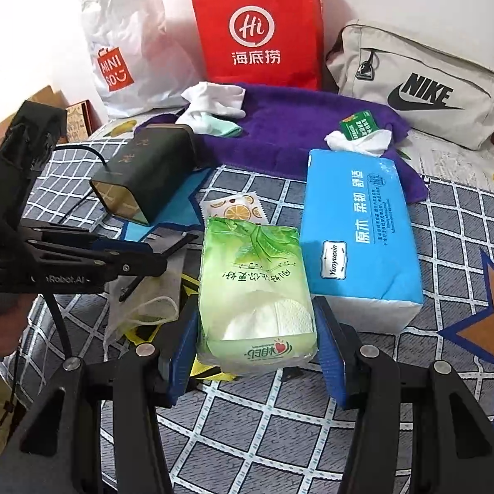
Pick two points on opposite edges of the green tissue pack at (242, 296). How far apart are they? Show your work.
Actual size ≈ 4.9 cm
Opposite edges: (199, 295), (310, 298)
Apparent size = √((310 - 199)² + (298 - 295)²) = 111 px
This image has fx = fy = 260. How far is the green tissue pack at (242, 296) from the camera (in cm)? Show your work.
Depth = focal length · actual size / apparent size = 260 · 4.9 / 111 = 11.5 cm
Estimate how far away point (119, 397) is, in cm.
5.2
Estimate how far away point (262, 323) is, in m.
0.10
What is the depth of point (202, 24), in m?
0.36
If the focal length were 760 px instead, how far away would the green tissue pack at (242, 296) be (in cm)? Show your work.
Depth = focal length · actual size / apparent size = 760 · 4.9 / 111 = 33.5 cm
